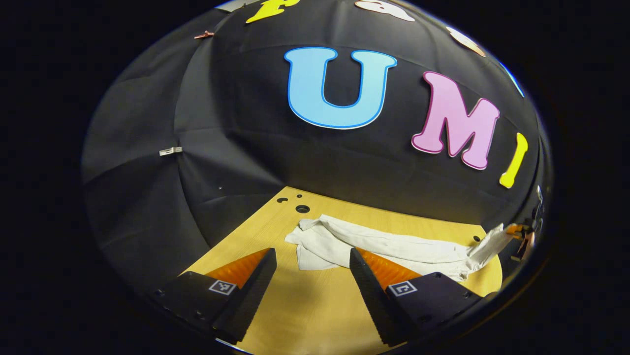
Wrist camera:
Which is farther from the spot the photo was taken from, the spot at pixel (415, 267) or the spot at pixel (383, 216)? the spot at pixel (383, 216)
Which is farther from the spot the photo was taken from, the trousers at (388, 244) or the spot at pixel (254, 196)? the spot at pixel (254, 196)
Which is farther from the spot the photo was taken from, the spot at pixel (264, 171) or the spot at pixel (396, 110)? the spot at pixel (264, 171)
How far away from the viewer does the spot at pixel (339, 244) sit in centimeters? 43.4 cm
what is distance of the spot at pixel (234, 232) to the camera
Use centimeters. 42.9 cm
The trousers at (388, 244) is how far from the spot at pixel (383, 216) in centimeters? 17.1 cm
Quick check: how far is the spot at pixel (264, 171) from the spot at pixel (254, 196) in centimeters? 16.5 cm
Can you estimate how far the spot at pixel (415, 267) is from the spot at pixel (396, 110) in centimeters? 53.7 cm
